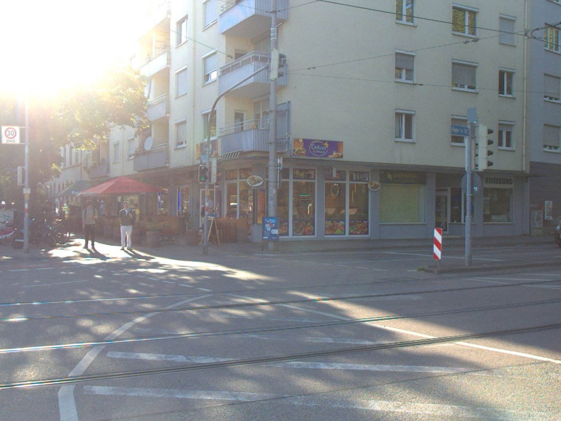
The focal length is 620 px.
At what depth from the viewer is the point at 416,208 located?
31391 millimetres

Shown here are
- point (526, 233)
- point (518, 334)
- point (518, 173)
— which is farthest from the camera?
point (526, 233)

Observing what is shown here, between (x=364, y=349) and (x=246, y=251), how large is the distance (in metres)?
16.7

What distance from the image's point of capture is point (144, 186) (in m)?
34.5

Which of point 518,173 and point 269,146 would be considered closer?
point 269,146

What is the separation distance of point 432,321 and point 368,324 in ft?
3.34

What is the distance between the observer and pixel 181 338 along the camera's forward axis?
7.60 metres

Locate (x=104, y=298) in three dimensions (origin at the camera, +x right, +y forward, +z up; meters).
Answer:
(-3.09, 10.78, -1.47)

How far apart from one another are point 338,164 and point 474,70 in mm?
11074

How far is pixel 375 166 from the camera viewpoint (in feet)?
89.8

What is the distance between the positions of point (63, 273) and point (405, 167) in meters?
17.4

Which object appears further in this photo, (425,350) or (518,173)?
(518,173)

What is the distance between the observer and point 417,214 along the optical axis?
3146 cm

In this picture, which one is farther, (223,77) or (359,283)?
(223,77)

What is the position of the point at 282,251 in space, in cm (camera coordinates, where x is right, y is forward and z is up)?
(7, 2360, -149)

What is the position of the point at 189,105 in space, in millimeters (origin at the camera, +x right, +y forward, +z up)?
(-4812, 32745, 5317)

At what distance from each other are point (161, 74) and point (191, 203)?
904 cm

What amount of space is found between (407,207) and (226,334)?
2438cm

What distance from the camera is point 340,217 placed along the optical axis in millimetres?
28477

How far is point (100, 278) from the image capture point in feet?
45.9

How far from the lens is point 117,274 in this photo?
1511 centimetres

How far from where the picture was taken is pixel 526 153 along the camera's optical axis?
1353 inches

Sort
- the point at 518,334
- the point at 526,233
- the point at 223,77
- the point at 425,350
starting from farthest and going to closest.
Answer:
1. the point at 526,233
2. the point at 223,77
3. the point at 518,334
4. the point at 425,350
